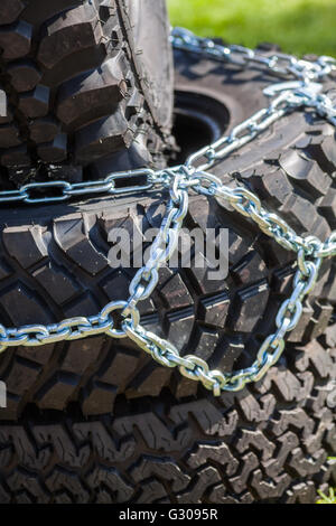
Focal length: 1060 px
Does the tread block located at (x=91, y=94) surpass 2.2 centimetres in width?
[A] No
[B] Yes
[B]
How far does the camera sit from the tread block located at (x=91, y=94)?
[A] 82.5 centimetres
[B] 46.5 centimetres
[A]
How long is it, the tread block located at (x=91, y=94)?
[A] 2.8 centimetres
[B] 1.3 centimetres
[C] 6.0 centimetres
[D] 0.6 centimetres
[C]
